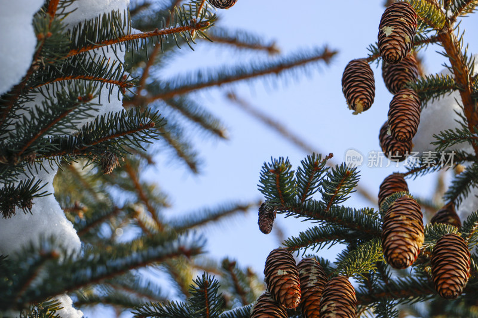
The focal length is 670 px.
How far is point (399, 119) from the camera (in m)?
0.939
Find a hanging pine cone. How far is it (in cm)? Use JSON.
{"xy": [402, 232], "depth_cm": 80.5}
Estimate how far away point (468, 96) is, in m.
0.985
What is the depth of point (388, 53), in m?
0.899
